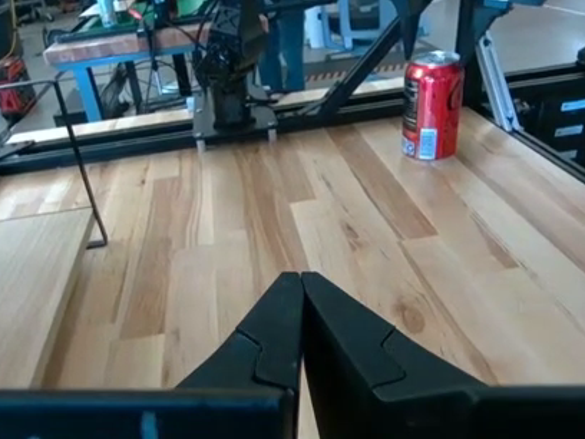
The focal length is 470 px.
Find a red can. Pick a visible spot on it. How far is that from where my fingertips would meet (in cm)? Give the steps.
Where the fingertips would meet: at (302, 295), depth ≈ 11.0 cm
Red can: at (433, 89), depth ≈ 52.6 cm
Forward = object depth − fingertip depth = 52.6 − 11.0 = 41.6 cm
Right of the fingertips ≈ 18.8 cm
Down from the fingertips ≈ -16.0 cm
Distance = √(forward² + right² + down²) = √(41.6² + 18.8² + (-16.0)²) = 48.4 cm
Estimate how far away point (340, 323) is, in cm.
7.8
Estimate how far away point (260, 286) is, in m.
0.42
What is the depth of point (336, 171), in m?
0.59
